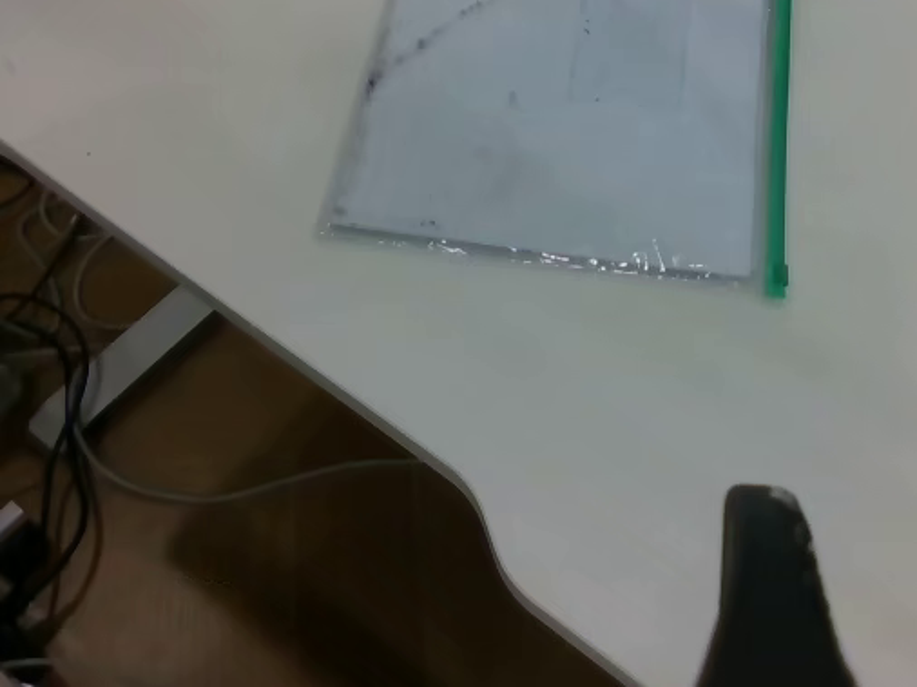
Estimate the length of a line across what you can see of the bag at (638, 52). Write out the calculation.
Physical span ≈ 23.4 cm
Edges: (383, 17), (787, 74)
Apparent span = √((787 − 383)² + (74 − 17)²) = 408 px
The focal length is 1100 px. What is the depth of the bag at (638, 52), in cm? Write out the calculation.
Depth = focal length × physical span ÷ apparent span = 1100 × 23.4 ÷ 408 = 63.1 cm
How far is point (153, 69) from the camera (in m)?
0.614
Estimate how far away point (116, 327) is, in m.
1.449
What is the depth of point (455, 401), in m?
0.513
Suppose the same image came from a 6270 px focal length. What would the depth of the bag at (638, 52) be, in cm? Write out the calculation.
Depth = focal length × physical span ÷ apparent span = 6270 × 23.4 ÷ 408 = 359.6 cm
